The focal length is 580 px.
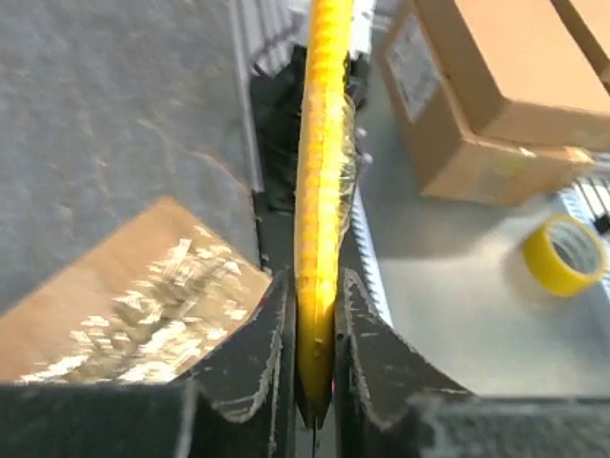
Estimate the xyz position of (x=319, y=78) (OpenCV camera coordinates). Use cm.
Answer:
(0.3, -3.5, 13.0)

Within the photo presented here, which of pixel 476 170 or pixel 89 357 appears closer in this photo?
pixel 89 357

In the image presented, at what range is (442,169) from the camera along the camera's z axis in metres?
0.66

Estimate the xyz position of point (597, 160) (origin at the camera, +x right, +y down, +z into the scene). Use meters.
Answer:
(0.439, -0.103, 0.840)

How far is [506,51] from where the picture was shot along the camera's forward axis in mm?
646

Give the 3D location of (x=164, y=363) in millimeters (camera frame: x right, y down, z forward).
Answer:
(-65, 62, 271)

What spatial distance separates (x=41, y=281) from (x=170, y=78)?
0.952ft

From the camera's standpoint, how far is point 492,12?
685 millimetres

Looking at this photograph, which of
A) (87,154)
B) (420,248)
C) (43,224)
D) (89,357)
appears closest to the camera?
(89,357)

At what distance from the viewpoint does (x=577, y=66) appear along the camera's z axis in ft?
2.28

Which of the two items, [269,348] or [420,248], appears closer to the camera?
[269,348]

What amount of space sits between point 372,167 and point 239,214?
194 millimetres

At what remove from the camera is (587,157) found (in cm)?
73.3

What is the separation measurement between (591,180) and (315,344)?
87.0 centimetres

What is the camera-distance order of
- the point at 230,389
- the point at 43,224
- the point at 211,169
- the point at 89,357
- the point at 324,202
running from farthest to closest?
the point at 211,169 > the point at 43,224 > the point at 89,357 > the point at 324,202 > the point at 230,389

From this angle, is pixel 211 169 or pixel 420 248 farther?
pixel 420 248

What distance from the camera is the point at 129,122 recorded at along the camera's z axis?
611 millimetres

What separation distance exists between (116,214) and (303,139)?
454 millimetres

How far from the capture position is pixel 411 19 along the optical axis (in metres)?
0.75

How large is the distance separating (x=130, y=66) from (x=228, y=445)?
66.5 centimetres

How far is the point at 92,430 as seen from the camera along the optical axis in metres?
0.03

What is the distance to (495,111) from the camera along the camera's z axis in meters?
0.60

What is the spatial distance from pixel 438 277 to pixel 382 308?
3.59 inches
